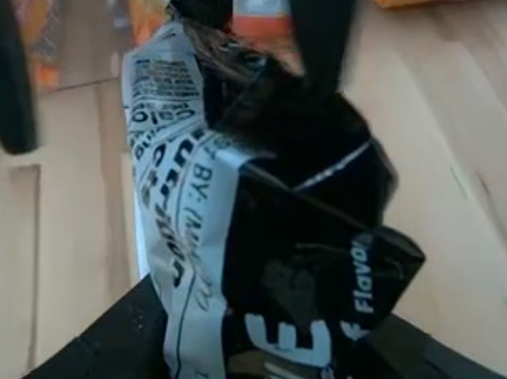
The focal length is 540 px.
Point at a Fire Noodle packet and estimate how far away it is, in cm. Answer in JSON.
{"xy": [263, 175], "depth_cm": 6.7}
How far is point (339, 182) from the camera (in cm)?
7.1
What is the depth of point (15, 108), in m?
0.078
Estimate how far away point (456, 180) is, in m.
0.277
